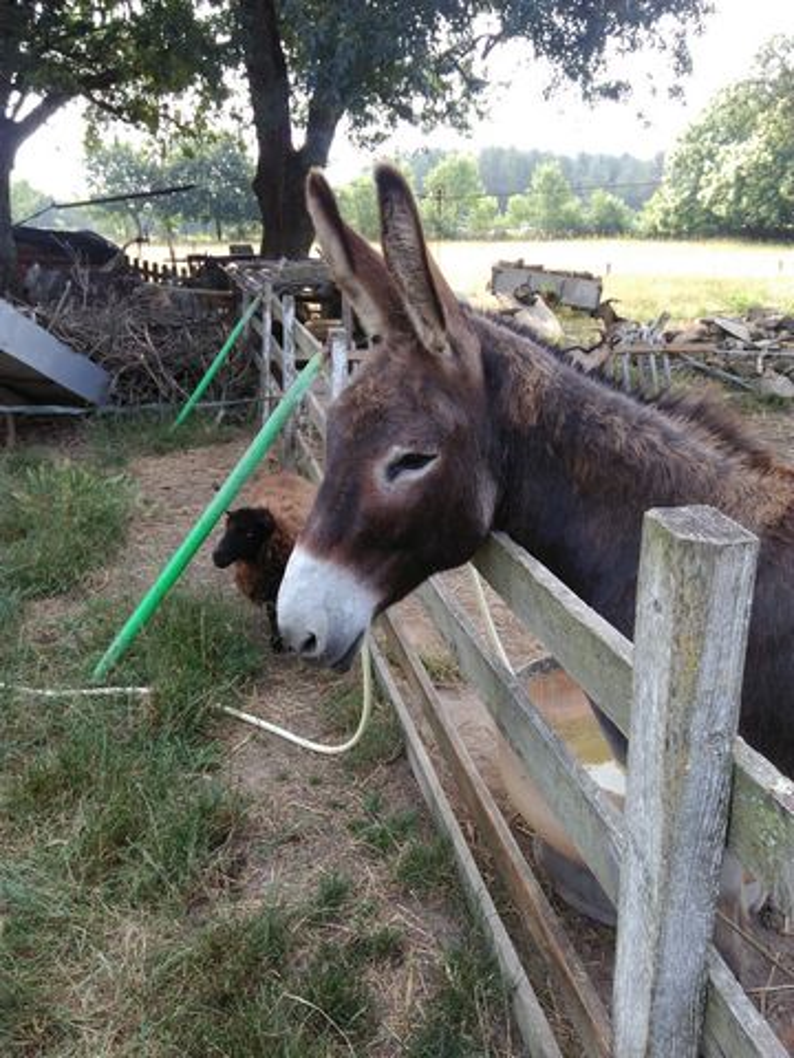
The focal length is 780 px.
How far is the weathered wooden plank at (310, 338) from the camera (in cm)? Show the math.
Endpoints: (299, 320), (299, 361)
Physical size ≈ 32.1 cm
Size in pixels = 361 - 320 = 41 px
Depth = focal length × physical size / size in pixels = 780 × 32.1 / 41 = 610.7 cm
